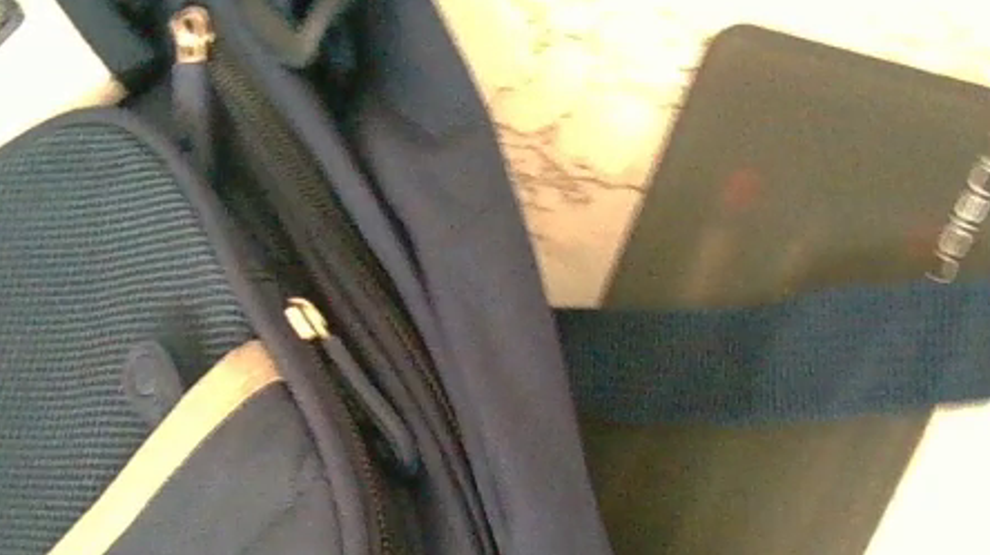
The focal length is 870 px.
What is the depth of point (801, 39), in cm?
19.2
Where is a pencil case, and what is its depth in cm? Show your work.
Location: (819, 181)
Edge pixels: (592, 388), (882, 516)
Span in the image = sqrt((882 - 592)**2 + (516 - 388)**2) = 317 px
Physical span ~ 6.9 cm
Distance from the camera = focal length * physical span / span in the image = 870 * 6.9 / 317 = 18.9 cm
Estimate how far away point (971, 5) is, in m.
0.180
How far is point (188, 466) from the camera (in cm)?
15.7
